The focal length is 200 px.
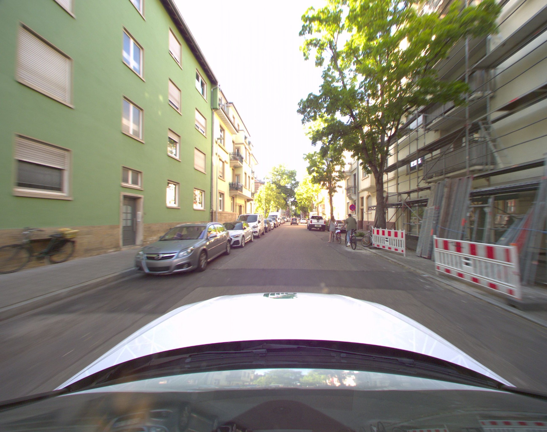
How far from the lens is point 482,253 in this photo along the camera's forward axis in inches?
171

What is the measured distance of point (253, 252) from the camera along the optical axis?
9312 mm

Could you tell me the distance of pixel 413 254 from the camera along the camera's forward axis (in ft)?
28.8

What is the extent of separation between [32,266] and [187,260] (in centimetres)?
435

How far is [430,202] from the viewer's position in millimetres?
8513

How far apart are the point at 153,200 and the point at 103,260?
4350 mm

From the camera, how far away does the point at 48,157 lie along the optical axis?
616 cm

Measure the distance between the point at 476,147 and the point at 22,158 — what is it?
585 inches

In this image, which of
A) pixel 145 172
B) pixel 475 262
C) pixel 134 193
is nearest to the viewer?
pixel 475 262

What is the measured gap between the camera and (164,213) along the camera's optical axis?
11491 millimetres

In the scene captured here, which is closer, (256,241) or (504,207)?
(504,207)

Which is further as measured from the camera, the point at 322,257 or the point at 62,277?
the point at 322,257

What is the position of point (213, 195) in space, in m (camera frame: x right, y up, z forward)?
(-5.68, 1.70, 18.07)

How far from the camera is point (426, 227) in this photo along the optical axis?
8128 millimetres

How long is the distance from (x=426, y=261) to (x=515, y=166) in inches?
149

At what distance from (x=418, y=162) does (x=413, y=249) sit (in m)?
6.27

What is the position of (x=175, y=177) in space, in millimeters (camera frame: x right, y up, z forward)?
(-6282, 2238, 12590)

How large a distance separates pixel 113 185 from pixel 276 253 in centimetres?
719

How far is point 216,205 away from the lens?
62.5ft

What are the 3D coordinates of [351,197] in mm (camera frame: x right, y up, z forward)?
(9743, 2256, 27013)

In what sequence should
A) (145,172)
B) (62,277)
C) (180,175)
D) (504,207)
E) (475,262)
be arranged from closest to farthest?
1. (475,262)
2. (62,277)
3. (504,207)
4. (145,172)
5. (180,175)

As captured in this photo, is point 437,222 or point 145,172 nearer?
point 437,222

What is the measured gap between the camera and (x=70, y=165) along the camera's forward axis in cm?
673
